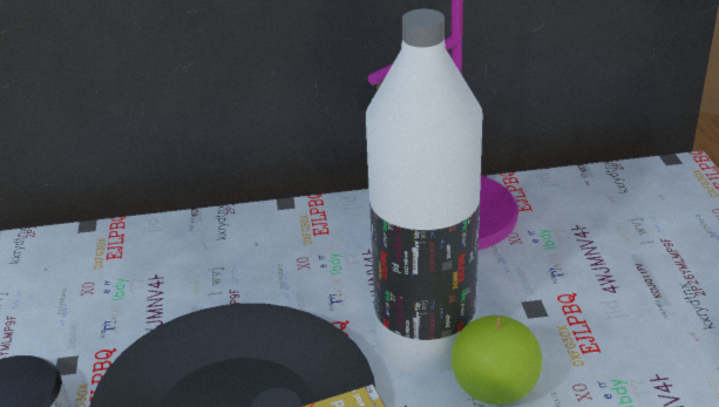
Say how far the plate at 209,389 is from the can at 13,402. 16.0 centimeters
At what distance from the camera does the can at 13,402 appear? 79.4 centimeters
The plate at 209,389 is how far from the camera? 84.0 centimeters
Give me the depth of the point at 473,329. 80.2 centimeters
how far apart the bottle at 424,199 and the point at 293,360 21.0 centimeters
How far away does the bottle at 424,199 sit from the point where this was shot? 74.5 centimeters
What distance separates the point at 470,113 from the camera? 73.0 centimeters
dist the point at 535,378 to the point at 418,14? 30.3 centimeters
